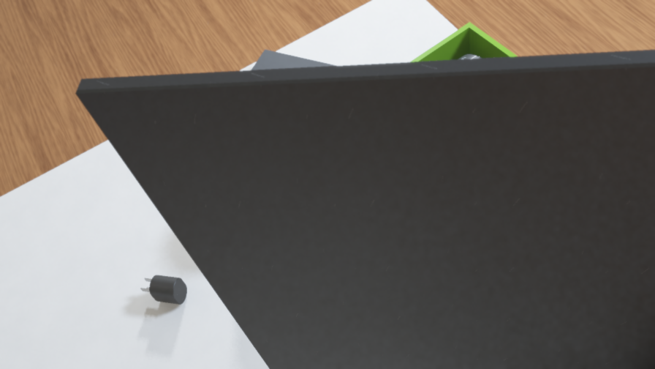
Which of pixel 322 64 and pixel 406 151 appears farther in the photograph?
pixel 322 64

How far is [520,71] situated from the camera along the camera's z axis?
243 mm

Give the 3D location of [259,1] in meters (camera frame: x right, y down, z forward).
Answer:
(-0.242, -0.648, 2.460)

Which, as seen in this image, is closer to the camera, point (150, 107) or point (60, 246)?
point (150, 107)

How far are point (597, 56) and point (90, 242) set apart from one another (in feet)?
2.524

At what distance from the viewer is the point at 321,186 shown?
316 mm

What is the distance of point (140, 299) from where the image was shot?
82.7 centimetres

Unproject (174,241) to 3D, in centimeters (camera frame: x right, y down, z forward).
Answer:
(-19.1, 7.1, 86.5)

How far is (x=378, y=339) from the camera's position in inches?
18.13

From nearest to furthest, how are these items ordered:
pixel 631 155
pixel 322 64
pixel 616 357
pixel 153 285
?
pixel 631 155 < pixel 616 357 < pixel 153 285 < pixel 322 64

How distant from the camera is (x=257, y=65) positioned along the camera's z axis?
975 mm

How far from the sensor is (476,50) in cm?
83.3

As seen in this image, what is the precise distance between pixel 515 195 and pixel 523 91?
0.067 m

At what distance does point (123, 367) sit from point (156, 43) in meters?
1.828

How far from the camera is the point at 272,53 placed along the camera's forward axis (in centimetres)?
98.4

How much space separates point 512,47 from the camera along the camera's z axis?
6.951ft

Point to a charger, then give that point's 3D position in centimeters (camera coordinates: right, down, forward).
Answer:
(167, 289), at (-18.1, 11.9, 78.6)

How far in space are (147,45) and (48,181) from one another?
1567mm
